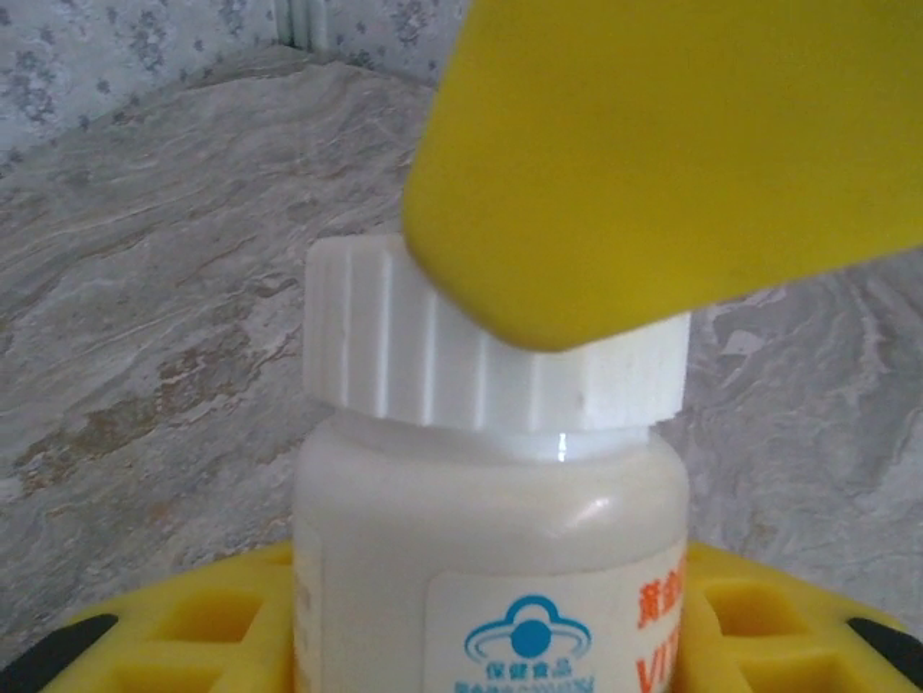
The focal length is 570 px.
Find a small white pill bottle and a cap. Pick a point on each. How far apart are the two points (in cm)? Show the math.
Small white pill bottle: pixel (491, 536), depth ≈ 4.9 cm
Cap: pixel (434, 354), depth ≈ 5.0 cm
Difference in the image plane ≈ 1.7 cm
Depth difference = 5.0 − 4.9 = 0.1 cm
Straight-line distance = √(difference in the image plane² + depth difference²) = √(1.7² + 0.1²) = 1.7 cm
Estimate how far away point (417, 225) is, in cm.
4.8
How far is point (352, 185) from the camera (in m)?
0.431
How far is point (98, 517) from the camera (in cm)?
23.5
